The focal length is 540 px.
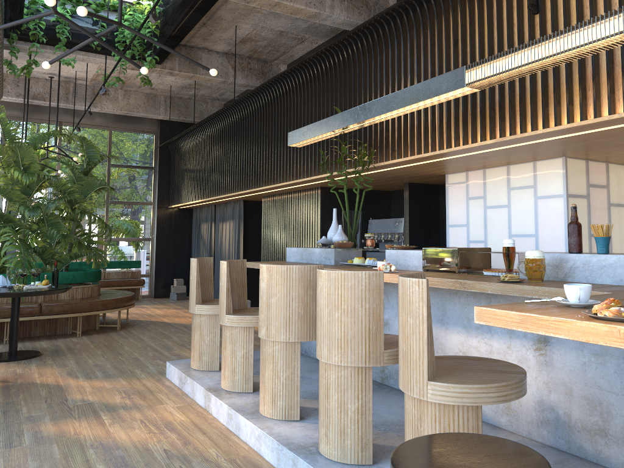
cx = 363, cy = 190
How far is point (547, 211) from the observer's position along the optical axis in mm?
5015

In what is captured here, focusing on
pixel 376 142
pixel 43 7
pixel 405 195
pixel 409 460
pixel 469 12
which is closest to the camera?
pixel 409 460

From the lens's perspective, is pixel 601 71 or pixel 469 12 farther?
pixel 469 12

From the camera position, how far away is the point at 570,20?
3777mm

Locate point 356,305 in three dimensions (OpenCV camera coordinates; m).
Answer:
(-0.03, 0.59, 2.77)

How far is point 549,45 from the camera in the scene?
123 inches

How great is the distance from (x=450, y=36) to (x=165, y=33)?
4295 mm

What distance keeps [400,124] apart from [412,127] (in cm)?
21

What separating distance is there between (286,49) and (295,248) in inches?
177

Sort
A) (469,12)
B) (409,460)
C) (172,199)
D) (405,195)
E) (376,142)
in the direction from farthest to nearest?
(172,199) → (405,195) → (376,142) → (469,12) → (409,460)

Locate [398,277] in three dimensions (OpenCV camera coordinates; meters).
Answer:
(0.16, 0.38, 2.38)

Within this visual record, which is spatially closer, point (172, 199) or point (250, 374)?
point (250, 374)

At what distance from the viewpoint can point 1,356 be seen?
5.90 m

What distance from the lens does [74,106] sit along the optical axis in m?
10.1

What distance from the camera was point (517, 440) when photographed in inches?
121

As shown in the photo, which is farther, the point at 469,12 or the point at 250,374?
the point at 469,12

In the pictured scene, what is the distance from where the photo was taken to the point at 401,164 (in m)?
5.40

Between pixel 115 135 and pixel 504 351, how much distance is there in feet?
36.3

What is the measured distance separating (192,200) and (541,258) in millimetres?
9181

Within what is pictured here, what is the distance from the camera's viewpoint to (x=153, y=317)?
9.00 m

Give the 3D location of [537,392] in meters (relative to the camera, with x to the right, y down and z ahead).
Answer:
(0.99, 1.14, 3.06)

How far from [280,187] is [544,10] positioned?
474 cm

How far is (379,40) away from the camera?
562 centimetres
